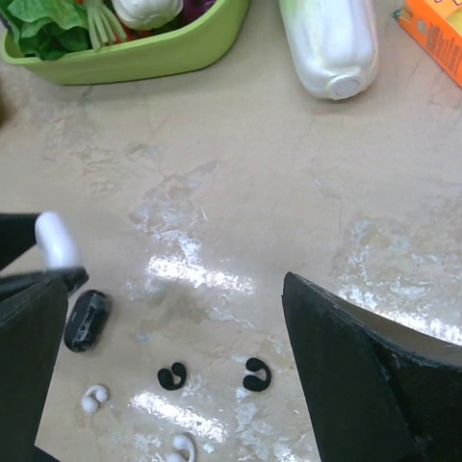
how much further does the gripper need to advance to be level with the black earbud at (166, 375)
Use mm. ~42 millimeters
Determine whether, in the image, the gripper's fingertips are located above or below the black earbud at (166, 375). Above
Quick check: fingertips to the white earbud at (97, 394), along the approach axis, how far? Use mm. ~36 millimeters
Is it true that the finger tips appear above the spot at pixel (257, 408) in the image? Yes
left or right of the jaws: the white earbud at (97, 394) Left
